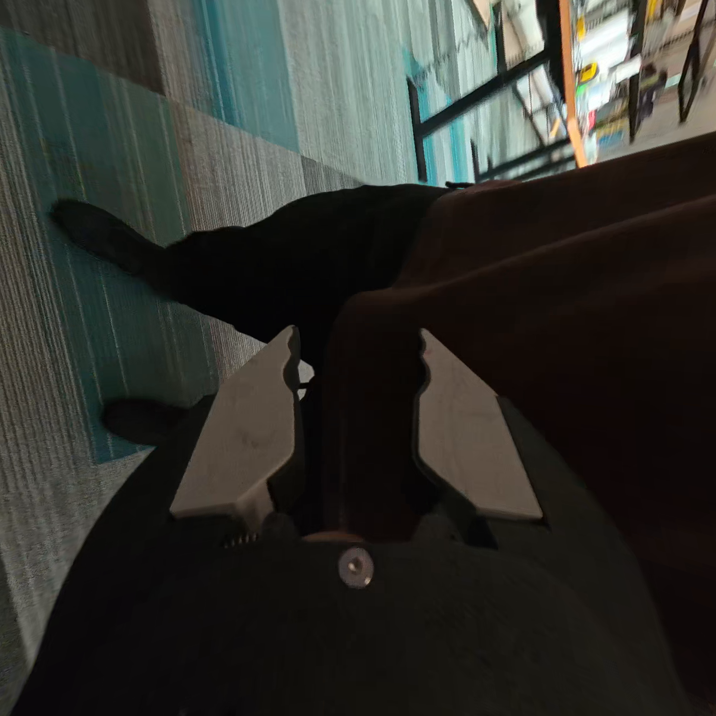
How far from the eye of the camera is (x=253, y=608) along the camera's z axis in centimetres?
4.5

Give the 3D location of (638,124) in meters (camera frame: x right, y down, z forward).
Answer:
(4.529, -3.775, 4.854)

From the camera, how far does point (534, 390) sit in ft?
0.48

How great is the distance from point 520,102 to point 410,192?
5303 millimetres

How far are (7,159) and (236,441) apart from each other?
0.95m

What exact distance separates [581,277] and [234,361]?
933mm

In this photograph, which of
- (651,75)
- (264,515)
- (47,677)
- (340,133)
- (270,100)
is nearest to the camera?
(47,677)

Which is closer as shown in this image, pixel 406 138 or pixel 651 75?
pixel 406 138

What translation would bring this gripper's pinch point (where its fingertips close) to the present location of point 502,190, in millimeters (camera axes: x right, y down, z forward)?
(107, -109, 69)

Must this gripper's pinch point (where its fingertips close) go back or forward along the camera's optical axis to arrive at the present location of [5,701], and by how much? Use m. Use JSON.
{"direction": "forward", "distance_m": 0.420}

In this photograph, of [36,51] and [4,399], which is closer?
[4,399]

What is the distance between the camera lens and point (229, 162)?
0.95m

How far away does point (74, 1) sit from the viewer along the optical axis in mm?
687

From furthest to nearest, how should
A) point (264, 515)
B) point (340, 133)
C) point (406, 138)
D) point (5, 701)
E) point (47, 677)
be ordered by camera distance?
point (406, 138) → point (340, 133) → point (5, 701) → point (264, 515) → point (47, 677)

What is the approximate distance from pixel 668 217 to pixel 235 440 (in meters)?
0.21

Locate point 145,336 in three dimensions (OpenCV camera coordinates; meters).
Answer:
(-0.540, -0.056, 0.764)

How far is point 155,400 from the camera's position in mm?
775

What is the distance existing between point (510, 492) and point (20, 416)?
2.930 feet

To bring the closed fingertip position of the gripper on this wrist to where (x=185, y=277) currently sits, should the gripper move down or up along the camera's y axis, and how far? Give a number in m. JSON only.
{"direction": "up", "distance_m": 0.104}

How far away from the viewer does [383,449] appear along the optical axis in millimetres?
180

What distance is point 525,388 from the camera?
14.9 cm

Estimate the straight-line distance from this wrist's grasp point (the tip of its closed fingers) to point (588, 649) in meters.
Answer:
0.13

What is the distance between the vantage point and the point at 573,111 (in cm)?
129.1

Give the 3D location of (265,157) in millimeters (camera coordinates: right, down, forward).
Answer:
(-322, -700, 1047)

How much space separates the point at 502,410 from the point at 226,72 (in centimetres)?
134.1

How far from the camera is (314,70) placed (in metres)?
1.24

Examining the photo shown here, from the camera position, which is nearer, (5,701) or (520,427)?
(520,427)
